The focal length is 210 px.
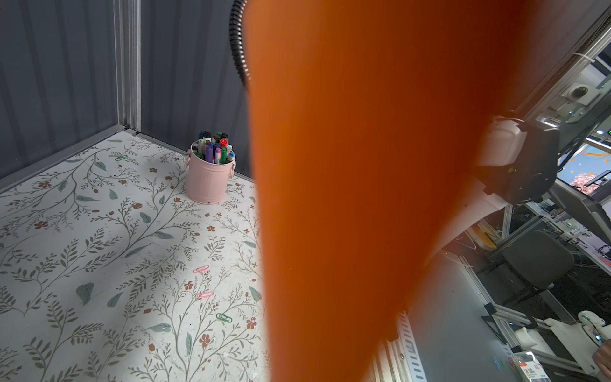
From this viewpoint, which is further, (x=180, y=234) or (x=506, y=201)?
(x=180, y=234)

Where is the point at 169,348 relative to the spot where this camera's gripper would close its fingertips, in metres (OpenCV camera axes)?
(-0.196, 0.163, 0.213)

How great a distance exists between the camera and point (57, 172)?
0.425 m

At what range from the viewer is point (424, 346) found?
1.637 feet

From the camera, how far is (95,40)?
0.470 metres

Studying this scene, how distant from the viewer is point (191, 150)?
46.4 centimetres

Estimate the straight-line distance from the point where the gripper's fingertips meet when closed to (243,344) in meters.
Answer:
0.331

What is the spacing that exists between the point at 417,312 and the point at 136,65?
0.959 metres

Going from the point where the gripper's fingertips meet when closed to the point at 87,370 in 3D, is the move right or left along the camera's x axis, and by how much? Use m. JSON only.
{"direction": "left", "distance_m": 0.267}

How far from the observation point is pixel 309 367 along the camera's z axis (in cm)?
7.1

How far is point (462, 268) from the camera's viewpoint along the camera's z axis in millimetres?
826

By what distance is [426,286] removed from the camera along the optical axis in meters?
0.657

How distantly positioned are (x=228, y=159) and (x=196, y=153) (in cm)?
6.8

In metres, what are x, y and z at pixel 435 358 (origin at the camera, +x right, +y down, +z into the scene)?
(0.295, 0.356, 0.486)

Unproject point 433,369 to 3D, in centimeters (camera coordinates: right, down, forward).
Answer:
(27.8, 36.3, 46.4)

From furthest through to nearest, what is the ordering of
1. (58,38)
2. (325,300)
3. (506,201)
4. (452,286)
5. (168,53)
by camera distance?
(452,286) → (168,53) → (58,38) → (506,201) → (325,300)

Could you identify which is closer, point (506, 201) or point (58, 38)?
point (506, 201)

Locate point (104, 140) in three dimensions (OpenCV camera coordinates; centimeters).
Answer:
(-49.7, -11.7, 53.0)

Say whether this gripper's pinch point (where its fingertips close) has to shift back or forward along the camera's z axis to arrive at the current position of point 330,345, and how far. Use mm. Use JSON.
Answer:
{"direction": "back", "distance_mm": 19}

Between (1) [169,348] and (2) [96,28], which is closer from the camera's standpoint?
(1) [169,348]

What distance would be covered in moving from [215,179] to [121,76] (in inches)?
15.09

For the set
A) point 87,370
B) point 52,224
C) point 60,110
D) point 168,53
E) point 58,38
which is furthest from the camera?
point 168,53

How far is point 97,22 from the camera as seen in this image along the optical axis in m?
0.459

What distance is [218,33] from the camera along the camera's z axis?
52.8cm

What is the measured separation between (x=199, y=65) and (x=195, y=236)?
419 millimetres

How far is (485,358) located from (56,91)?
1135 millimetres

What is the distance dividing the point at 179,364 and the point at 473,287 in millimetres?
910
